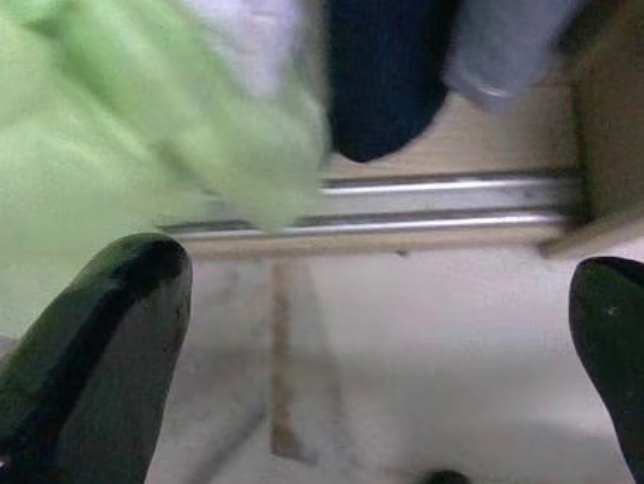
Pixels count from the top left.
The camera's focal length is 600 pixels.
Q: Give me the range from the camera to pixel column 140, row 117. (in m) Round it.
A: Pixel column 140, row 117 appears at a camera distance of 0.24 m.
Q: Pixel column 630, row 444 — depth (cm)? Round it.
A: Pixel column 630, row 444 is at a depth of 8 cm.
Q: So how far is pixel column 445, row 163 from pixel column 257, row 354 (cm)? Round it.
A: The Euclidean distance from pixel column 445, row 163 to pixel column 257, row 354 measures 29 cm.
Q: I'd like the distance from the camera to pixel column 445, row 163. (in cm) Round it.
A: Pixel column 445, row 163 is at a depth of 54 cm.
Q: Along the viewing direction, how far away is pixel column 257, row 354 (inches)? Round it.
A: The camera is separated from pixel column 257, row 354 by 26 in.
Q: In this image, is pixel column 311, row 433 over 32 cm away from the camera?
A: Yes.
